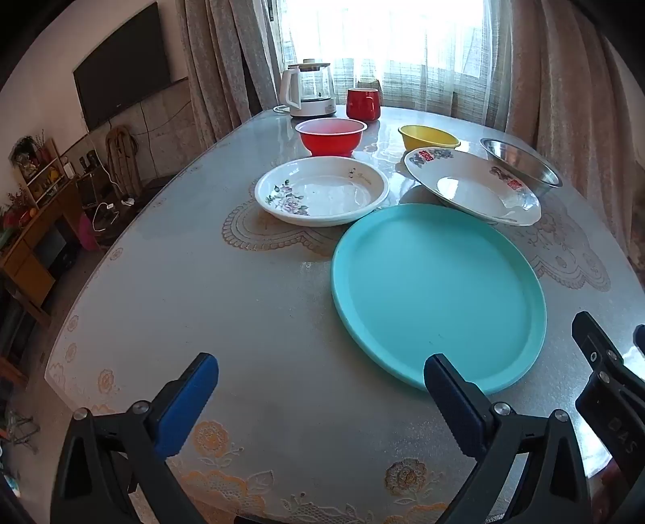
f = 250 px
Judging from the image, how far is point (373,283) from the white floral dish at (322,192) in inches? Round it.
6 inches
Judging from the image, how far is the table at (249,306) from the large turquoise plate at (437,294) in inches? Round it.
6 inches
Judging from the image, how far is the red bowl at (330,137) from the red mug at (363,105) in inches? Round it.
12 inches
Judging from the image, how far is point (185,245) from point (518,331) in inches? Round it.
14 inches
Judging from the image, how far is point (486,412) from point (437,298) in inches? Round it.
5 inches
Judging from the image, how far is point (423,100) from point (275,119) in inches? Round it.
26 inches
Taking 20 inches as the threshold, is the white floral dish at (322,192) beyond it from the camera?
No
